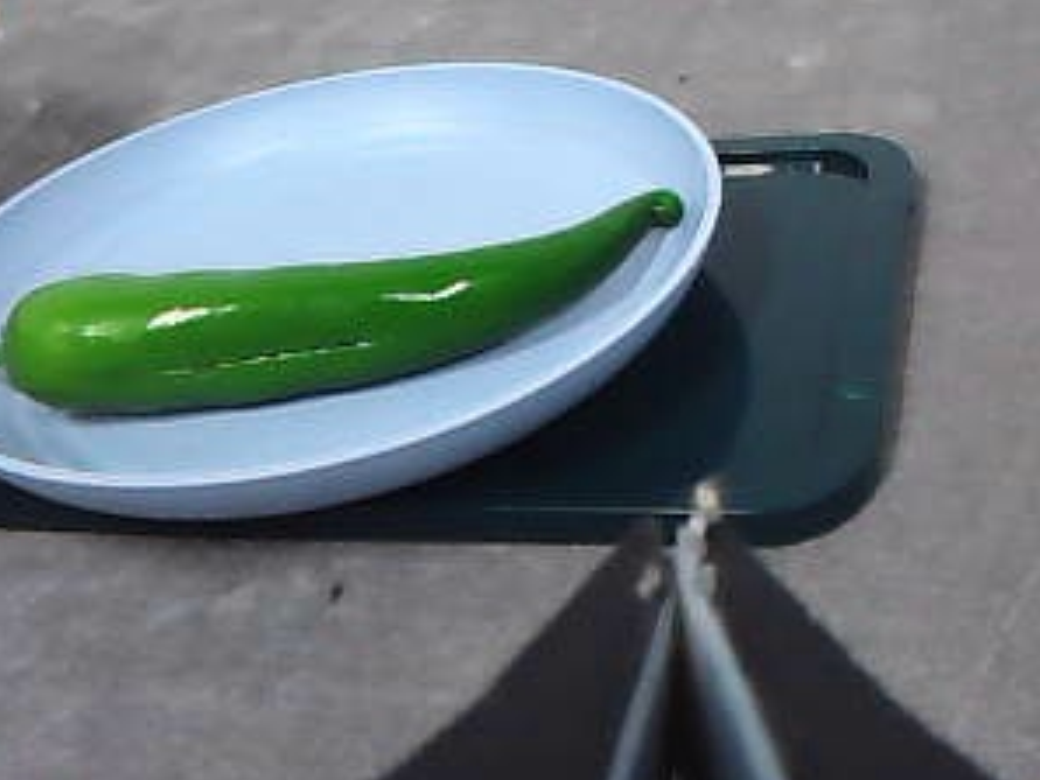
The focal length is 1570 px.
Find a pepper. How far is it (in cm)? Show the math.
Location: (211, 334)
Edges: (315, 262), (334, 390)
Apparent size = √((334 − 315)² + (390 − 262)²) = 129 px
Actual size ≈ 3.0 cm
Depth = focal length × actual size ÷ apparent size = 1570 × 3.0 ÷ 129 = 36.5 cm
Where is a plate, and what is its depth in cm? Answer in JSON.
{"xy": [407, 159], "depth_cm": 45.9}
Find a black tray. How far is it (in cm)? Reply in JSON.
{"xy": [765, 393], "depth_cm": 35.7}
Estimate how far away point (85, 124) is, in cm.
54.4
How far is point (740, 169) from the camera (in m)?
0.451
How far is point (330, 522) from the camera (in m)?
0.339
